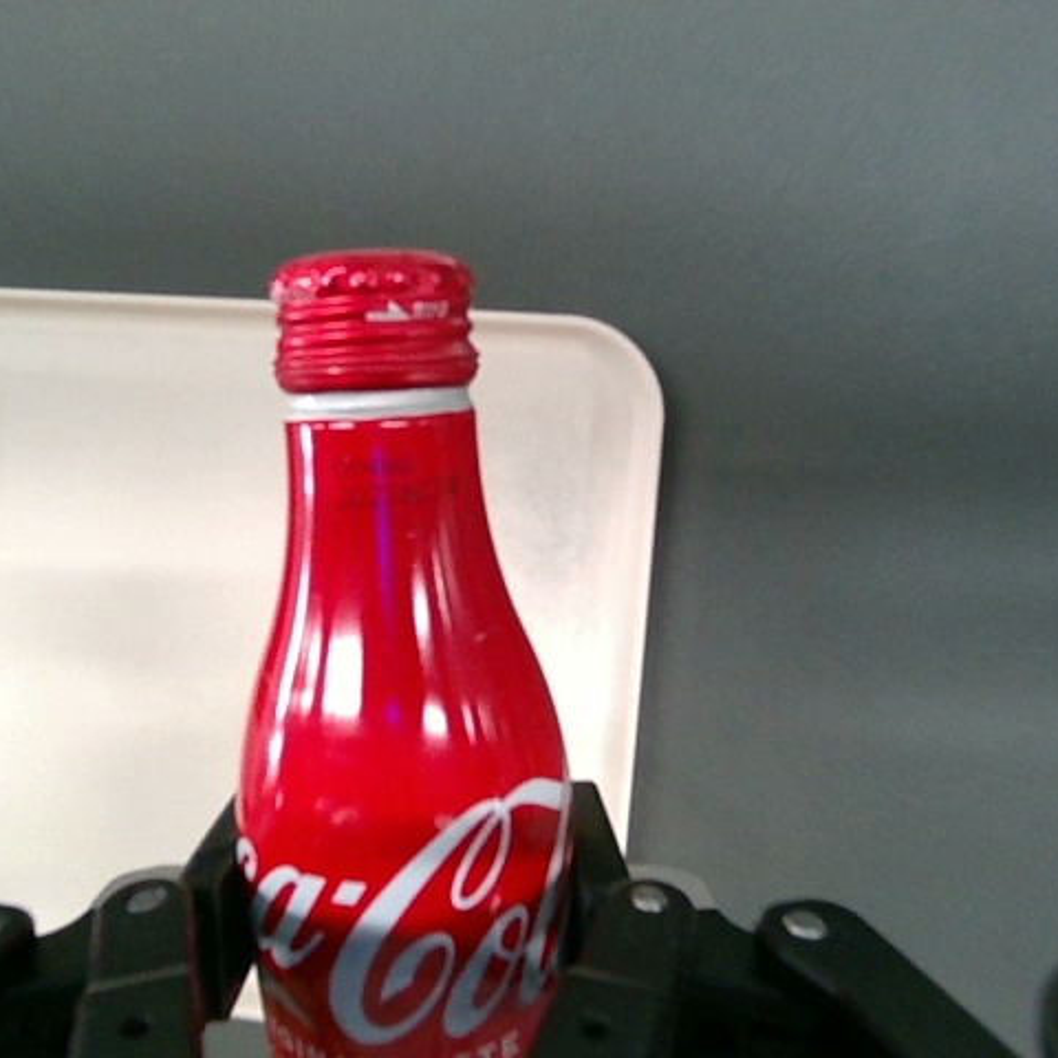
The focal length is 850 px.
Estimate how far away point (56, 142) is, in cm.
33.5
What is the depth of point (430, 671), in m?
0.106
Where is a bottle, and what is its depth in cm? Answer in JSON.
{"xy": [404, 776], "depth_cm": 10.4}
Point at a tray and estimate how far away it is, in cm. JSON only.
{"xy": [51, 486], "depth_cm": 33.8}
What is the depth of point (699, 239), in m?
0.310
